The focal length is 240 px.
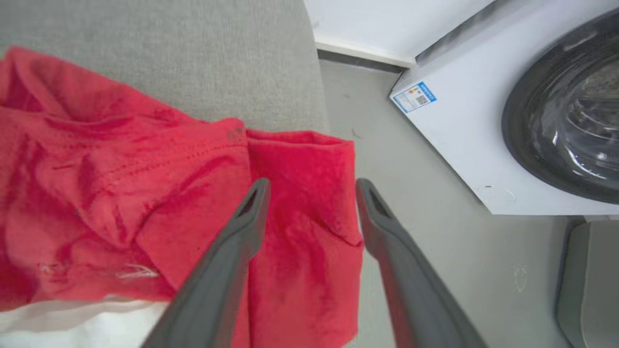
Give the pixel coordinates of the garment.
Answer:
[121,183]

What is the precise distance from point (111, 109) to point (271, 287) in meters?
0.131

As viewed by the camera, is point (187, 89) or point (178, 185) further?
point (187, 89)

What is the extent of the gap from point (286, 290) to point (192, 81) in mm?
156

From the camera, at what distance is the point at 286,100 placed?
0.206 metres

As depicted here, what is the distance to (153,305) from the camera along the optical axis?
11.6cm

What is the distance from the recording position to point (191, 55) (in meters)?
0.173

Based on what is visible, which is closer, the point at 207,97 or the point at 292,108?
the point at 207,97

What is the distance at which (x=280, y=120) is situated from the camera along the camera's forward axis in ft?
0.653

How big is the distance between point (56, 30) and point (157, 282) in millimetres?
163

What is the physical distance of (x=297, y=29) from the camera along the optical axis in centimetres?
23.6

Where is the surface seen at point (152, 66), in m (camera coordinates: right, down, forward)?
(-0.105, -0.070, 0.158)

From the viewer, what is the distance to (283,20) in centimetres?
22.9

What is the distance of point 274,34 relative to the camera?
21.8 cm

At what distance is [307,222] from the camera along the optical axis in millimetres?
144

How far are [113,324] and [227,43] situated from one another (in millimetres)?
196

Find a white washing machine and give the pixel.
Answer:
[483,121]

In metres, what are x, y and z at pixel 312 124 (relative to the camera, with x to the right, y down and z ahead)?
(0.004, -0.041, 0.213)
